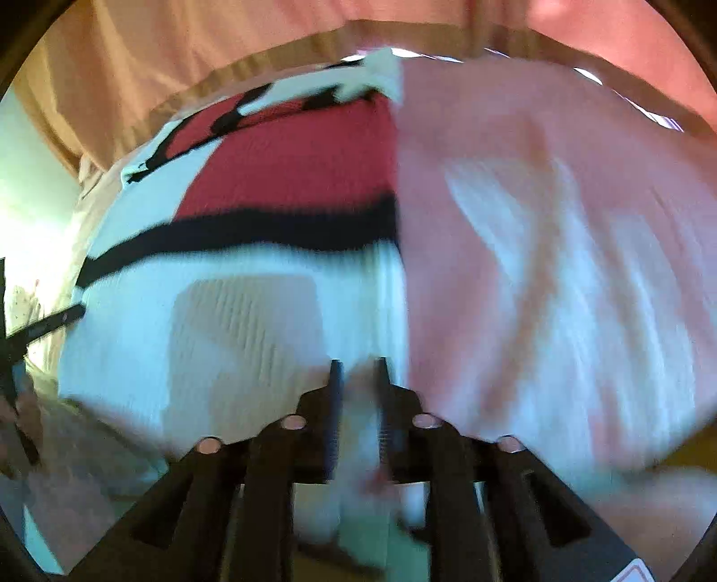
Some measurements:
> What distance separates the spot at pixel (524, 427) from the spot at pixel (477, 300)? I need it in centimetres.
7.5 cm.
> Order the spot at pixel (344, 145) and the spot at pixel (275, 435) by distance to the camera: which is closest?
The spot at pixel (275, 435).
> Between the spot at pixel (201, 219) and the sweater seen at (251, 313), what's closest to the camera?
The sweater seen at (251, 313).
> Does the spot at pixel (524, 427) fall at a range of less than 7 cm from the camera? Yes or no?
No.
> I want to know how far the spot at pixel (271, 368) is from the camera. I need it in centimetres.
14.7 cm.
